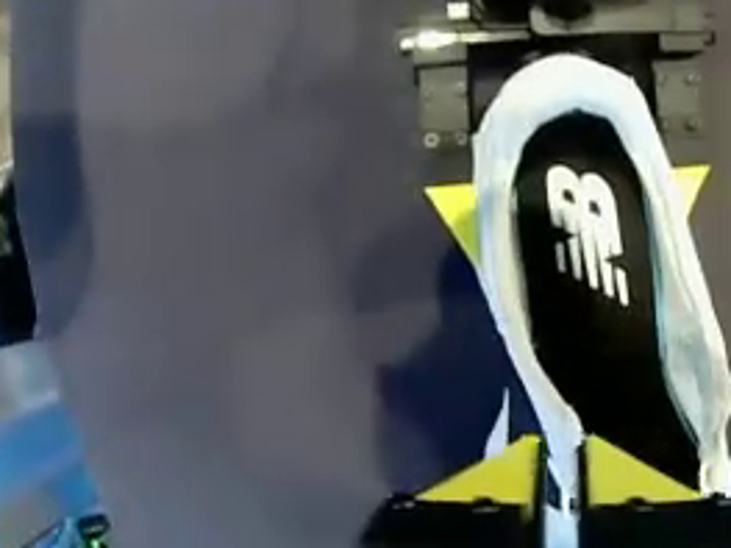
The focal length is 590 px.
Of the two, the spot at <343, 237> and the spot at <674, 232>, which one is farther back? Answer in a sentence.
Answer: The spot at <343, 237> is deeper.
Range to the spot at <485, 6>? I need it in m. Answer in a sentence.
Answer: It's 0.22 metres away.
Tell me how far into the scene the spot at <157, 107> sits, measured from the camera. I need it in m. Tell me briefly.
Answer: Roughly 0.32 metres.
Estimate the real-world distance between the spot at <132, 226> and the spot at <674, 232>. I need it in m. Tell me briefly.
Answer: 0.29 metres
What's the distance to the spot at <287, 463> from the camera position? I need it in m. Answer in a sentence.
Answer: It's 0.32 metres away.
Need depth of the spot at <243, 404> from the camera. I need it in m. Answer in a sentence.
Answer: It's 0.32 metres away.
